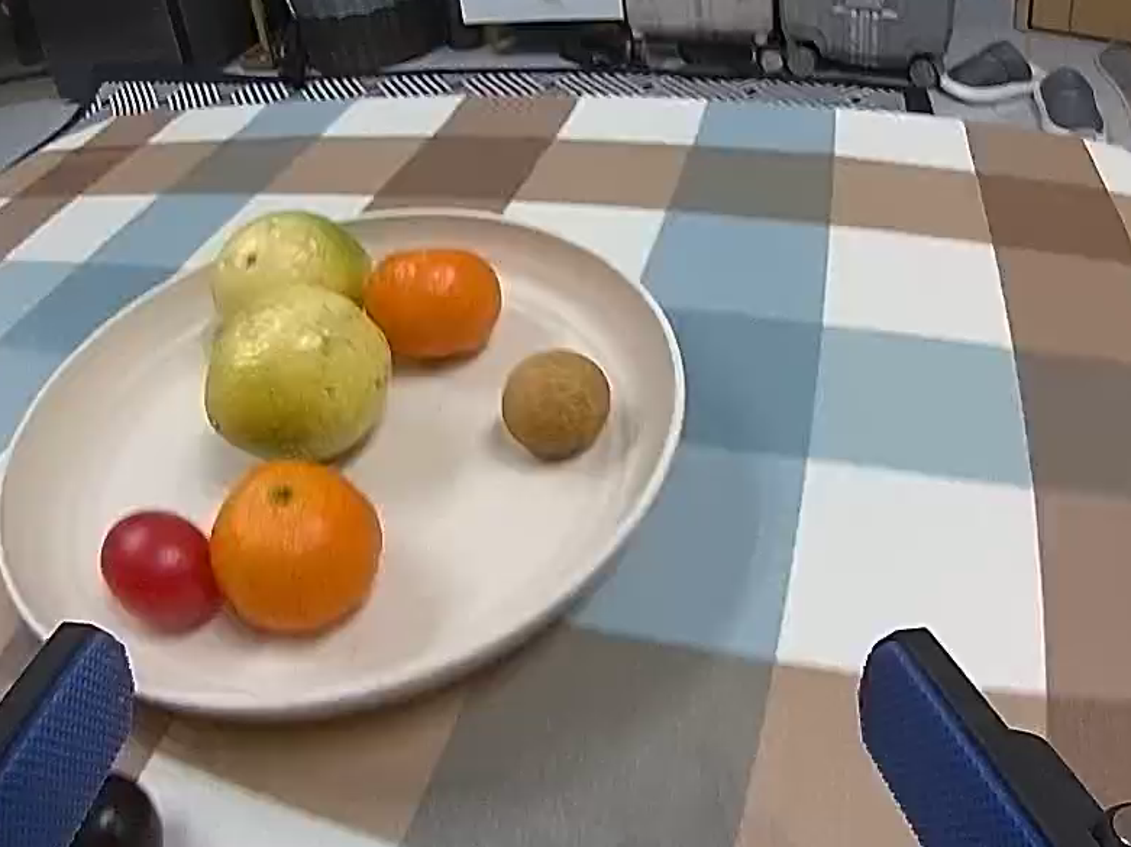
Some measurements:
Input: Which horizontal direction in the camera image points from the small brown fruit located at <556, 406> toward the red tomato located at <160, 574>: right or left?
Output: left
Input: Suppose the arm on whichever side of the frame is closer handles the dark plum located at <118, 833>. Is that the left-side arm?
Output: yes
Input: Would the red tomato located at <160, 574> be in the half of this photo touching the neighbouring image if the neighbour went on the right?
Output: no
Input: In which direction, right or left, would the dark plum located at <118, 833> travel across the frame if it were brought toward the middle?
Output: right
